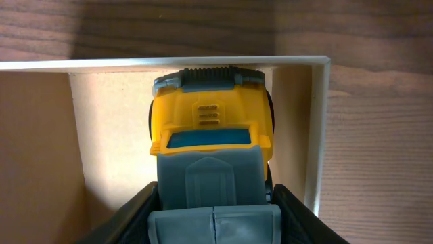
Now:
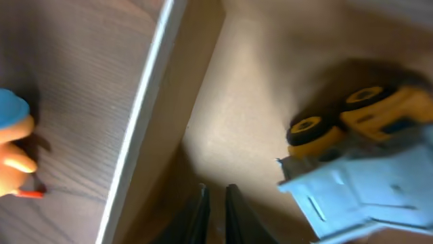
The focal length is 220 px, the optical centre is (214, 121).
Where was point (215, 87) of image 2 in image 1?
[99, 128]
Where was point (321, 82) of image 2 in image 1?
hidden
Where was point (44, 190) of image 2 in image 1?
out of view
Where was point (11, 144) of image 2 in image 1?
out of view
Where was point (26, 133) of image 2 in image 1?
out of view
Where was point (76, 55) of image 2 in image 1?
out of view
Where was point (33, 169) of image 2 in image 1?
out of view
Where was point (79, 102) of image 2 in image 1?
out of view
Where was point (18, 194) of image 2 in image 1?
out of view
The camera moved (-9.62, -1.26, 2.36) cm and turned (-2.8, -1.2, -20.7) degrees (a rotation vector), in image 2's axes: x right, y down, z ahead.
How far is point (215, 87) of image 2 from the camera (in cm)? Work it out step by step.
In image 1: (99, 128)
Lens distortion: small
Without the rotation = (99, 128) rotated by (2.8, 1.2, 20.7) degrees = (111, 77)
Disparity in x = 111 - 215 = -104 px
Pixels from centre = 111 - 214 = -103 px
Depth = (focal length * move right - pixels from centre * move ahead) / disparity = (220 * (-9.62) - (-103) * 2.36) / (-104) = (-2116.4 - (-243.08)) / (-104) = -1873.32 / (-104) = 18.0 cm
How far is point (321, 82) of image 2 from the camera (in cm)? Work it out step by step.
In image 1: hidden, so can't triangulate
Estimated depth ≈ 16.6 cm
